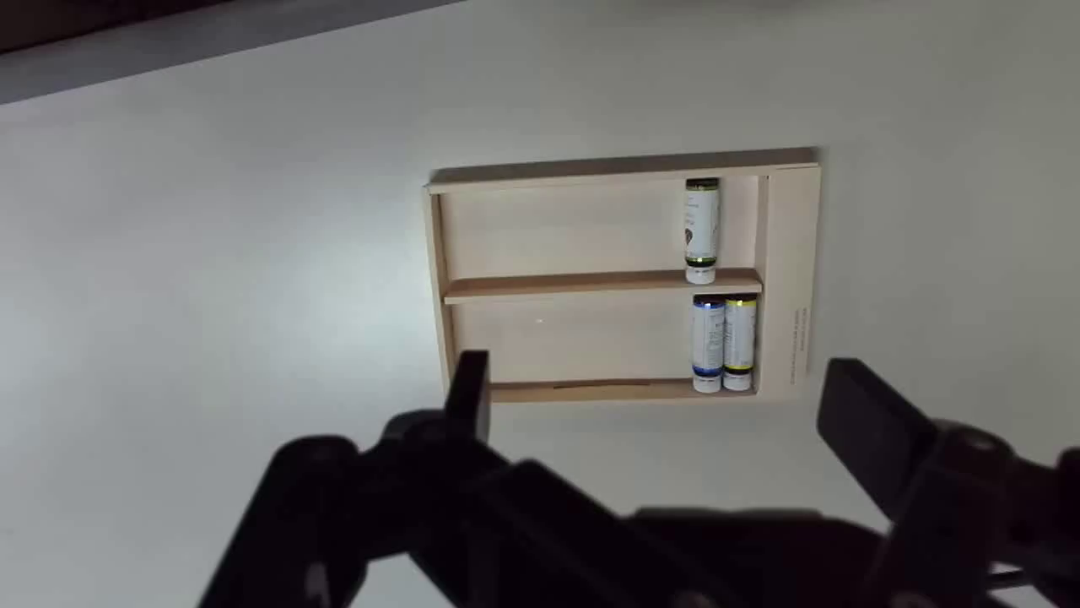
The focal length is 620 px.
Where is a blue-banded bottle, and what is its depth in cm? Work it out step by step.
Location: (708, 338)
Edges: (708, 295), (708, 393)
Apparent size = 393 − 295 = 98 px
Actual size ≈ 8.0 cm
Distance from the camera = focal length × actual size ÷ apparent size = 620 × 8.0 ÷ 98 = 50.6 cm
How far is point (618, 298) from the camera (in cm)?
48.6
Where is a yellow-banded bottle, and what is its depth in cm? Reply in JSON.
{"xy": [741, 335], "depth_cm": 47.8}
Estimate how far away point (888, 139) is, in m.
0.455
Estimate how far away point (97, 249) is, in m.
0.490
